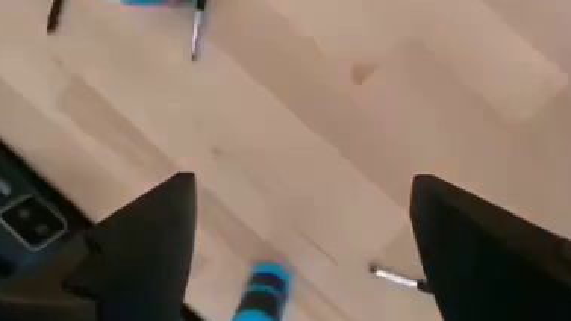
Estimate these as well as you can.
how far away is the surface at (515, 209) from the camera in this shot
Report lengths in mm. Maybe 359 millimetres.
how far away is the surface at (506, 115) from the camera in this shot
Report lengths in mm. Maybe 340 millimetres.
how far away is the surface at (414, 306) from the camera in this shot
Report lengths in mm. Maybe 393 millimetres.
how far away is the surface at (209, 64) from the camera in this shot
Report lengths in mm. Maybe 359 millimetres.
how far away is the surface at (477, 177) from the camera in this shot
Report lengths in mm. Maybe 356 millimetres.
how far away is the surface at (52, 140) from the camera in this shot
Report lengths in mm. Maybe 399 millimetres.
